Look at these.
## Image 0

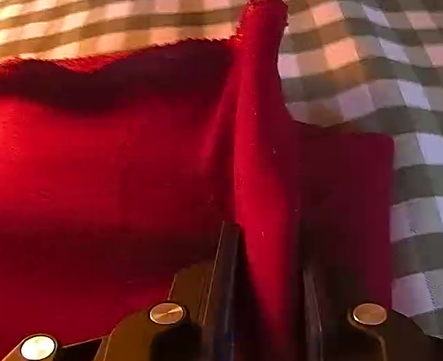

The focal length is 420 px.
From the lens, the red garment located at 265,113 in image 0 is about 12.7 cm away.
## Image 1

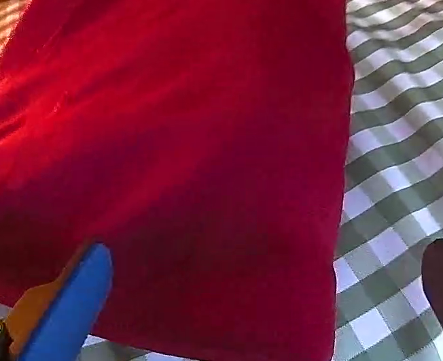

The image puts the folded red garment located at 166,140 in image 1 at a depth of 16.1 cm.
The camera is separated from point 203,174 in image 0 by 14.0 cm.
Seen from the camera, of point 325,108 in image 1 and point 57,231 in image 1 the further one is point 325,108 in image 1.
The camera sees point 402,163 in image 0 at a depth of 14.8 cm.
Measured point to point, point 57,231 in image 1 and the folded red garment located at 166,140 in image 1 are 5.5 cm apart.
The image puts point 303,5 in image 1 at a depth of 20.7 cm.
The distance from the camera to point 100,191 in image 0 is 13.8 cm.
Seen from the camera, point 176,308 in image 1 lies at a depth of 14.1 cm.
